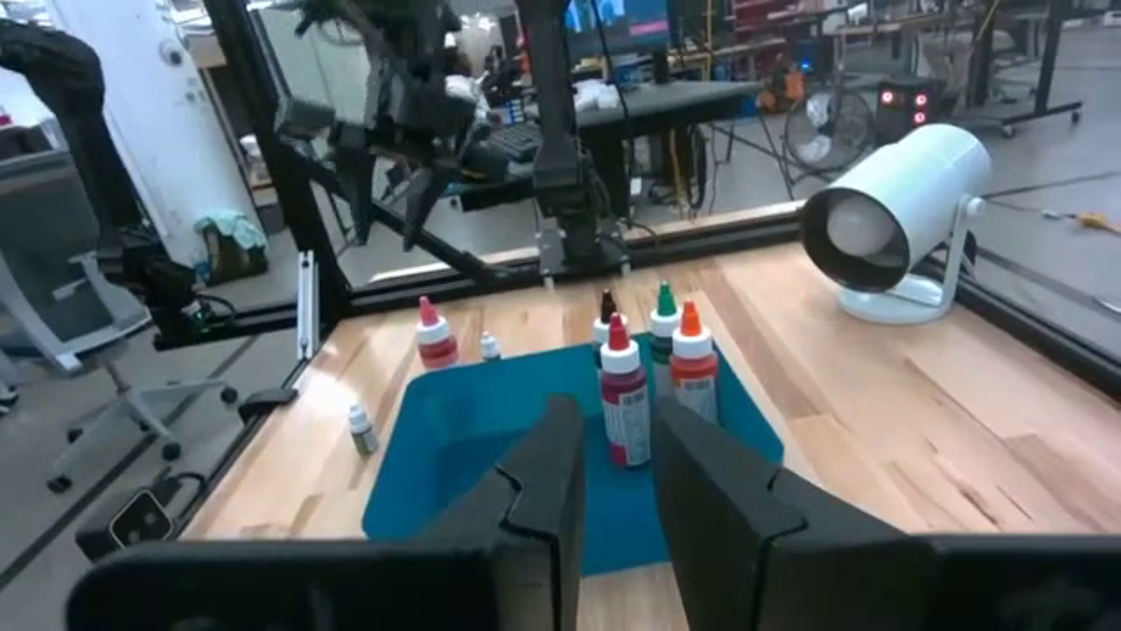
1. How far should the jaws open to grab the red-capped food coloring bottle at pixel (624,393)?
approx. 3.2cm
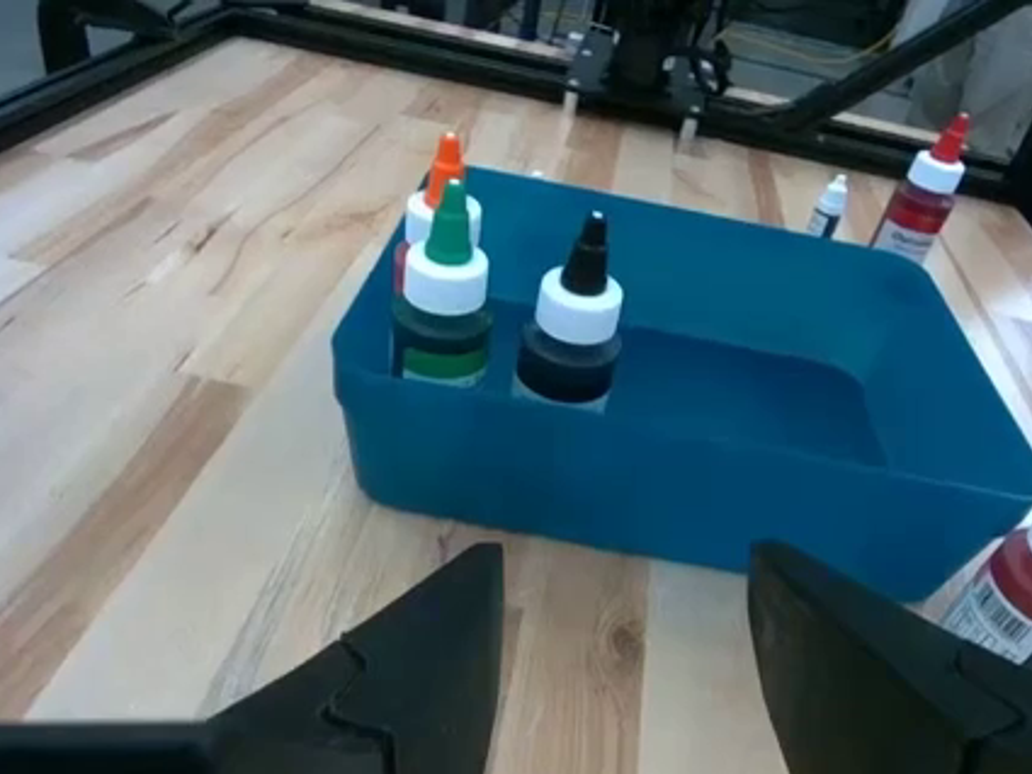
2. How far should the jaws open to grab the black-top bottle at pixel (569,350)?
approx. 2.6cm
